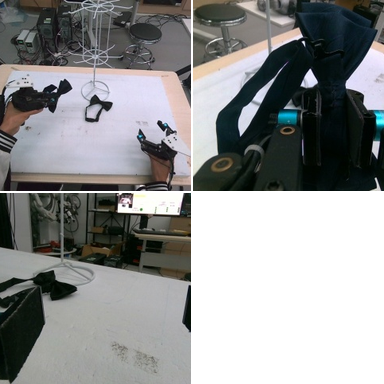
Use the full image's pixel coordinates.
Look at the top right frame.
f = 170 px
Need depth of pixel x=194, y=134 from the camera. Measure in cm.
Roughly 28.7 cm.
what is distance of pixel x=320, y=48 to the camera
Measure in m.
Close to 0.091 m.
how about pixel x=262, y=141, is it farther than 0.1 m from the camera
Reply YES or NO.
NO
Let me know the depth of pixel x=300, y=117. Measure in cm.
The camera is 8.3 cm from pixel x=300, y=117.
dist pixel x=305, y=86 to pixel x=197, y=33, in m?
Roughly 1.727 m in a straight line.
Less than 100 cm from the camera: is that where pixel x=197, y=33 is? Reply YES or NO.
NO
